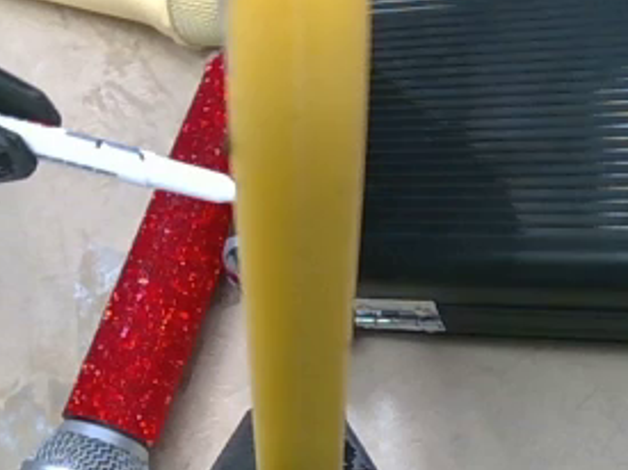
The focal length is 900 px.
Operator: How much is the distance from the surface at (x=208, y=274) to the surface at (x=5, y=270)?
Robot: 13.1 cm
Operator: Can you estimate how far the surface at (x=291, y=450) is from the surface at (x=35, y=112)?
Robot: 20.8 cm
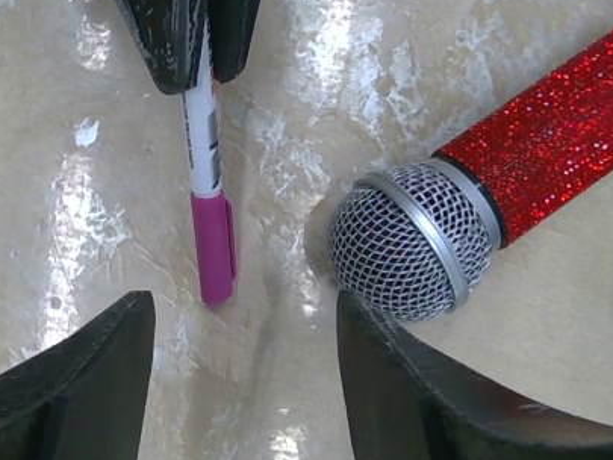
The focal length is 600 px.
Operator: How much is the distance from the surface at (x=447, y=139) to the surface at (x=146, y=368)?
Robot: 14.2 cm
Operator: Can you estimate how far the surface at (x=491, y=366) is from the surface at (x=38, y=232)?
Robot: 17.4 cm
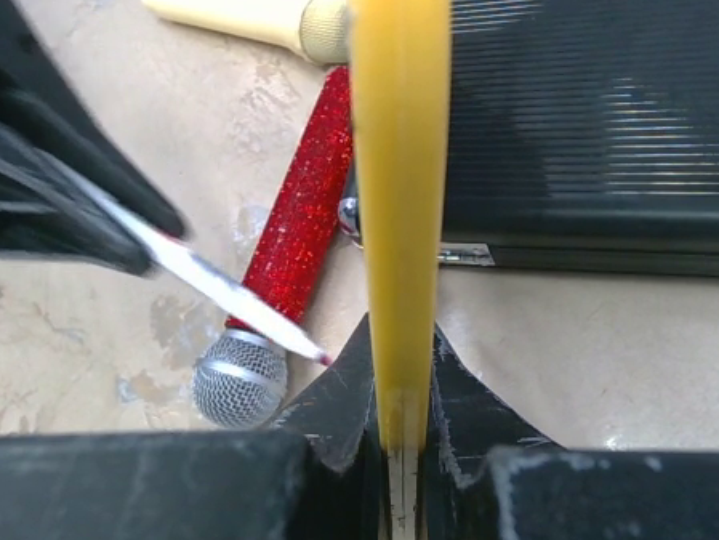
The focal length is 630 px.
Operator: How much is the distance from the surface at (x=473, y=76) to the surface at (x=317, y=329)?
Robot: 16.8 cm
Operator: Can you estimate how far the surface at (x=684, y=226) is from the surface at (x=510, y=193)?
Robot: 7.8 cm
